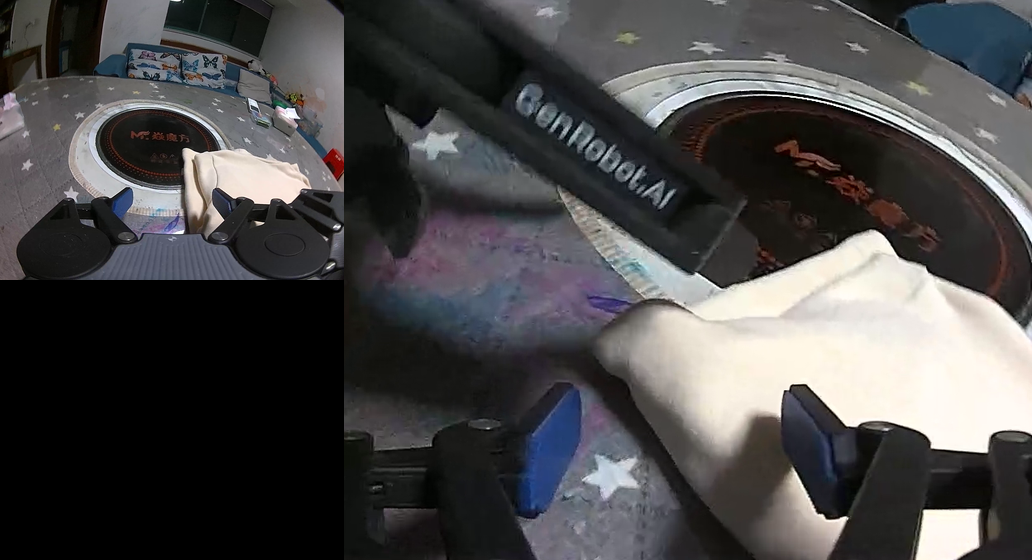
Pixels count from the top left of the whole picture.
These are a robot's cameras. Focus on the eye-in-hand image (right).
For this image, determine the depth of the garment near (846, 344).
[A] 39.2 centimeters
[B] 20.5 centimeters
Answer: B
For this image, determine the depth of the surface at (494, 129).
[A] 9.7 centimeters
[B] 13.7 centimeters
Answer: A
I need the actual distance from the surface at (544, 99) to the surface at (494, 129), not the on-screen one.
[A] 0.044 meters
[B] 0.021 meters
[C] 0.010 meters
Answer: C
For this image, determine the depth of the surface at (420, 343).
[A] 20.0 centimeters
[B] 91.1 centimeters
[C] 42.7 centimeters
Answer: A
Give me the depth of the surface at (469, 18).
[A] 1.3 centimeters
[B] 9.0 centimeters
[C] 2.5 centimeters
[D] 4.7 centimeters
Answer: B
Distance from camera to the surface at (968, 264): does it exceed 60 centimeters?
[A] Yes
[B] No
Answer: B
